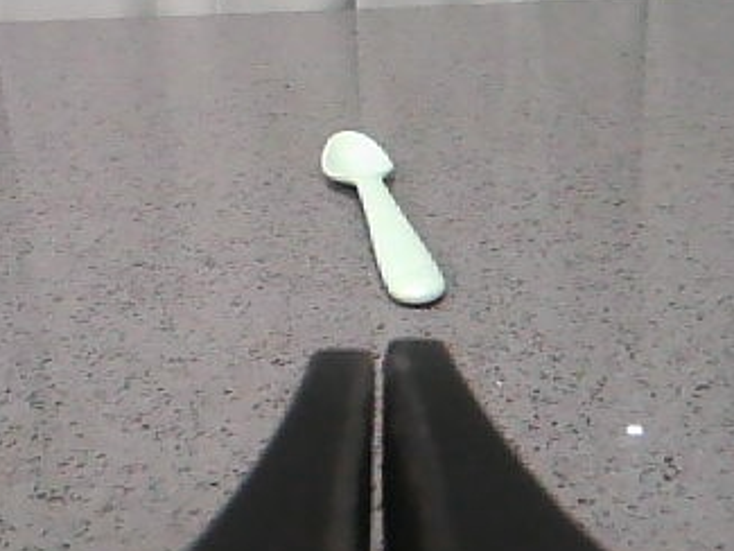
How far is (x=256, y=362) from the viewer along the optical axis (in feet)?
1.27

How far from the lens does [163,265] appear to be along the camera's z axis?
455mm

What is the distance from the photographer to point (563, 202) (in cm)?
50.1

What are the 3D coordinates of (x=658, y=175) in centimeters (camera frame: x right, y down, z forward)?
(13.6, -4.7, 52.6)

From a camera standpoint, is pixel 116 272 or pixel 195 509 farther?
pixel 116 272

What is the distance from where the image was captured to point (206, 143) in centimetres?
58.1

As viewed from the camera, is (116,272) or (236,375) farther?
(116,272)

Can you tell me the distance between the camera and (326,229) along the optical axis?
0.48 meters

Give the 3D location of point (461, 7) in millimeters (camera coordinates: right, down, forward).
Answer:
(72, -202, 842)

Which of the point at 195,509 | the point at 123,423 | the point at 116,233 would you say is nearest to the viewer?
the point at 195,509

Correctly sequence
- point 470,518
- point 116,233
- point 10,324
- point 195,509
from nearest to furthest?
point 470,518
point 195,509
point 10,324
point 116,233

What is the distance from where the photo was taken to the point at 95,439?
0.35m

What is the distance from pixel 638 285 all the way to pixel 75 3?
21.90 inches

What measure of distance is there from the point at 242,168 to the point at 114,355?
0.18 m

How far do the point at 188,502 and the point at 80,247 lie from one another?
0.598 feet

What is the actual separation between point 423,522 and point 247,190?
1.428 ft

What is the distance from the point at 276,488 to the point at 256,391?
0.28 meters

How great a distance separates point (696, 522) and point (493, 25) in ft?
1.75

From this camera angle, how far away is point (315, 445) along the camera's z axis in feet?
0.32

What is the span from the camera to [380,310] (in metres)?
0.42

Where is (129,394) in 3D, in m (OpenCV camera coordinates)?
(-0.076, 0.038, 0.371)

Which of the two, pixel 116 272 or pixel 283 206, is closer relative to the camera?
pixel 116 272

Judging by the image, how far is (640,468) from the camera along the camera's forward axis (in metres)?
0.33
